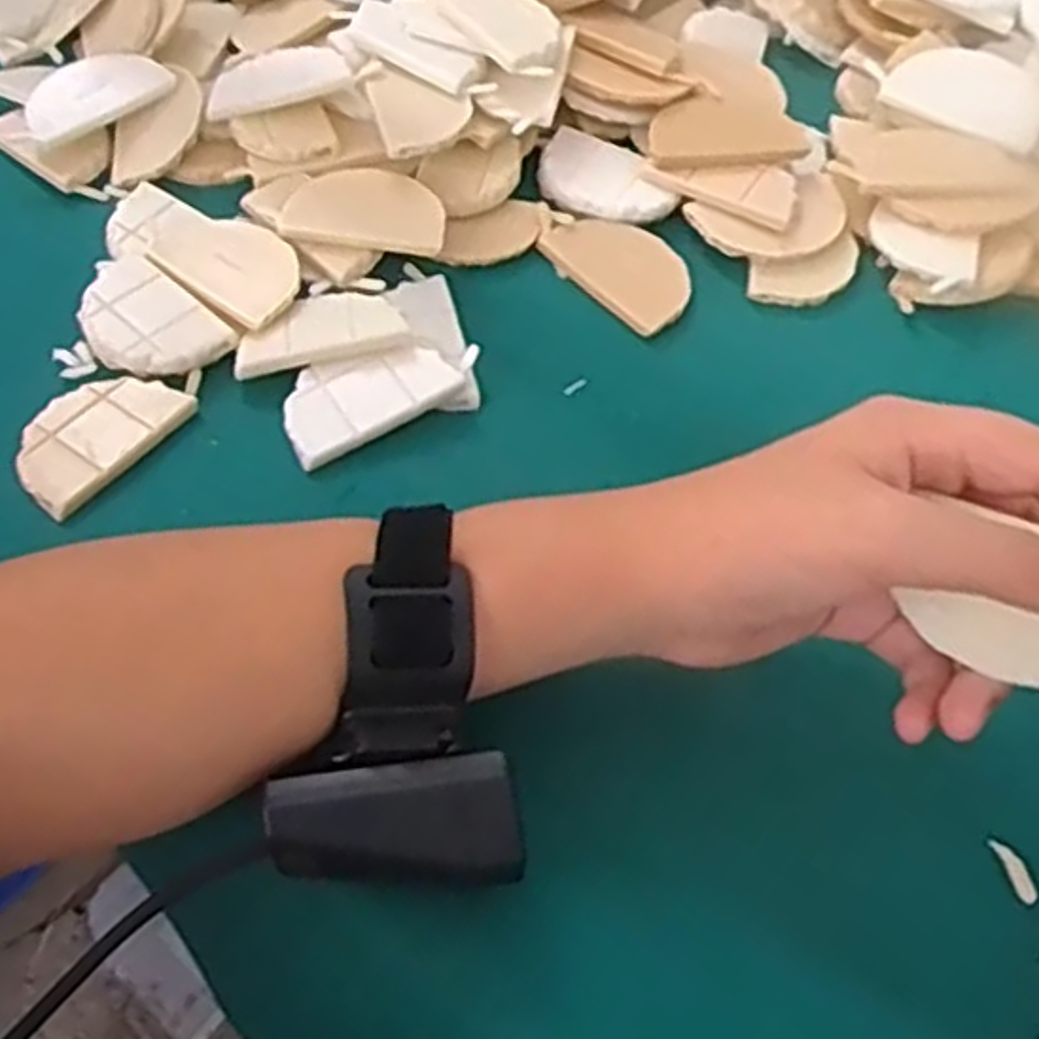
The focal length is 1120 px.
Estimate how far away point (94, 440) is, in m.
0.414
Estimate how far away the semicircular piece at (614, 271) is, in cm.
47.9
